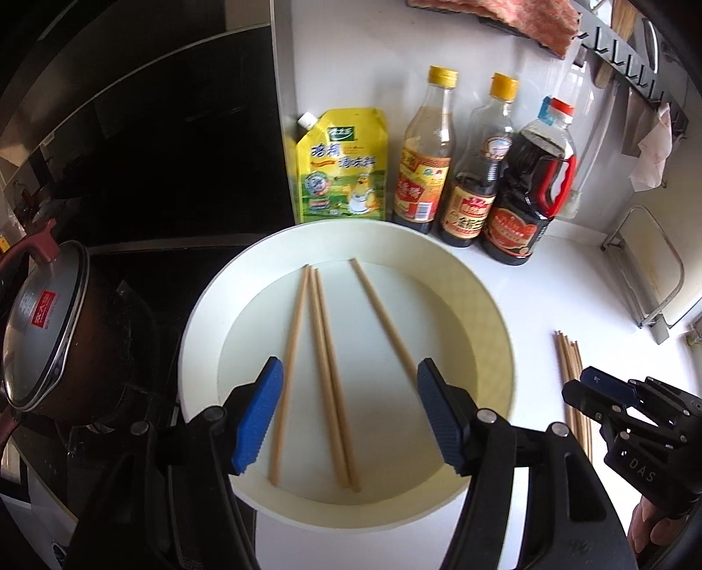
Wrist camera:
I'd like the distance from the camera to pixel (x=574, y=292). Use mm. No need to be exact. Digits only.
343

Between pixel (x=288, y=267) and pixel (x=574, y=292), how far is it, in mm? No need to be exact. Digits only.
460

please estimate depth for pixel (x=162, y=394)
Use mm. No need to be exact. Digits only.
219

what depth is pixel (x=157, y=382) at
Use mm. No need to be exact. Digits only.
214

Estimate the camera's range to pixel (x=450, y=401). Use mm. No need to be exact. Digits only.
81

Where along the depth axis is pixel (x=288, y=267), counting from the camera, in mm? No need to be exact. Digits only.
308

How long would a straight line from pixel (x=157, y=382) to pixel (x=162, y=394) be, in mm? No need to be exact. Digits only.
16

What is the Euclidean distance between pixel (x=450, y=401) and pixel (x=230, y=86), in mm? No need to be exact. Digits only.
322

